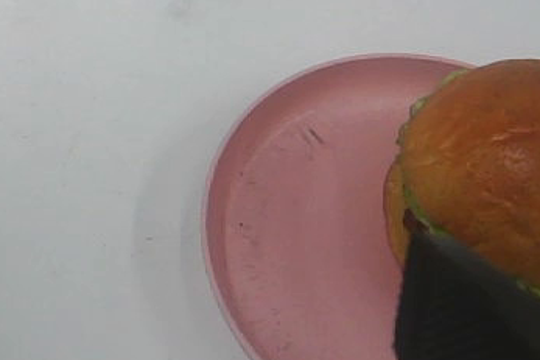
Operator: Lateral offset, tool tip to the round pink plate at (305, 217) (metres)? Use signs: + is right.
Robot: 0.069
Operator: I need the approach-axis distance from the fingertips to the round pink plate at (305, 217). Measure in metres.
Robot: 0.247
